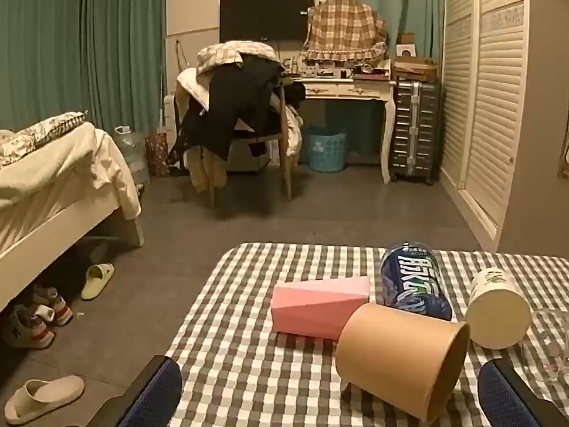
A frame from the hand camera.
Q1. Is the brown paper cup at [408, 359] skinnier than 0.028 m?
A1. no

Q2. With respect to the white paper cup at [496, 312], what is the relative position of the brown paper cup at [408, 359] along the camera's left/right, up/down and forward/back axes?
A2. left: 0.112 m, down: 0.018 m, back: 0.087 m

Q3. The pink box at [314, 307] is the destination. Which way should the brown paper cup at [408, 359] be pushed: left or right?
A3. left

